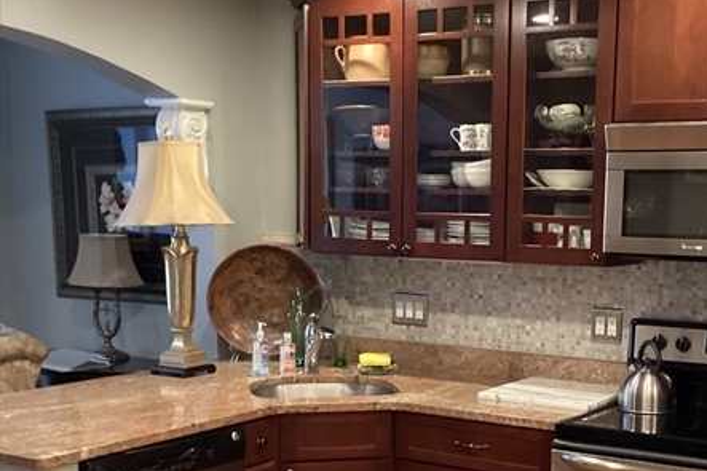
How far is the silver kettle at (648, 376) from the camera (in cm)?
320.5
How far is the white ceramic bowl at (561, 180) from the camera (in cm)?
335.2
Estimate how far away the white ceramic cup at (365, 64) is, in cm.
369.9
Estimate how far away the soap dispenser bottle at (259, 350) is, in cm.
373.8
